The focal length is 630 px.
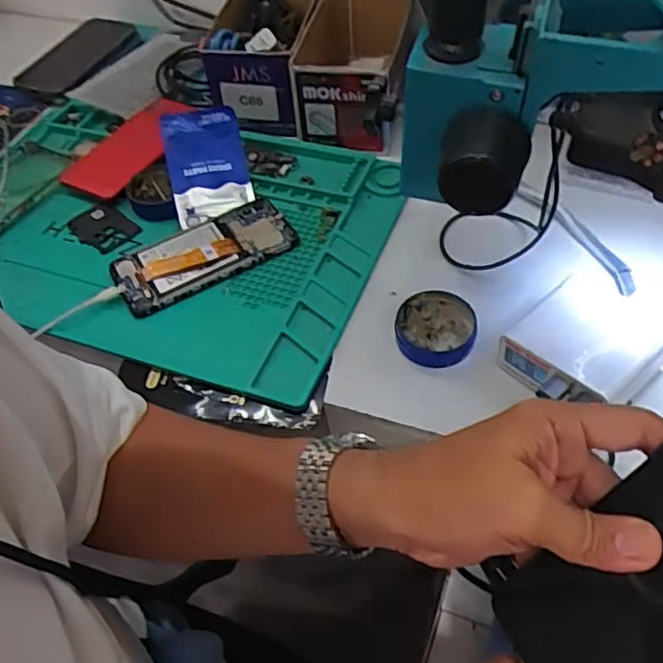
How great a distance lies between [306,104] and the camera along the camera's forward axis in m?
0.631

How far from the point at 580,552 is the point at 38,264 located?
528 millimetres

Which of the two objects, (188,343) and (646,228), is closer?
(188,343)

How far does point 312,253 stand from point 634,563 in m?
0.377

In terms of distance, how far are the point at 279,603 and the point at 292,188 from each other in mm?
823

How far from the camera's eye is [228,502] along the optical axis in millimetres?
356

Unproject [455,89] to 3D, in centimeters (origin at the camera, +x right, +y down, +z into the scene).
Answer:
(7.3, -14.1, 36.7)

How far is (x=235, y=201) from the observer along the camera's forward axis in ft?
2.002

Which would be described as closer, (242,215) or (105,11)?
(242,215)

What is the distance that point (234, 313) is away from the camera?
0.531m

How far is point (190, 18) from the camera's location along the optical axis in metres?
0.866

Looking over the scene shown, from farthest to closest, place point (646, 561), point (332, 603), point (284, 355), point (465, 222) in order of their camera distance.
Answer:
point (332, 603) > point (465, 222) > point (284, 355) > point (646, 561)

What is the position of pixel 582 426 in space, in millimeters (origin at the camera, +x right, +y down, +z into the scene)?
(116, 44, 289)

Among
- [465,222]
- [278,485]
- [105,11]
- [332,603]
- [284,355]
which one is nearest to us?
[278,485]

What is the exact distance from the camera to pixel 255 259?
0.561 metres

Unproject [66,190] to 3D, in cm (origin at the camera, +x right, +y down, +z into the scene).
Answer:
(-27.8, -14.8, 65.7)

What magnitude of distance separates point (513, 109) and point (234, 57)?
1.291 feet

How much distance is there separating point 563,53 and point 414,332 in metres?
0.223

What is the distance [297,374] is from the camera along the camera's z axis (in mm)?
482

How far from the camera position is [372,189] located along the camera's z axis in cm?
61.0

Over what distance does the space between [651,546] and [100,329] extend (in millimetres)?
432

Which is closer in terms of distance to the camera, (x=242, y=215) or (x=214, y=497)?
(x=214, y=497)

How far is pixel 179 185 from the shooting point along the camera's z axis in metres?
0.613
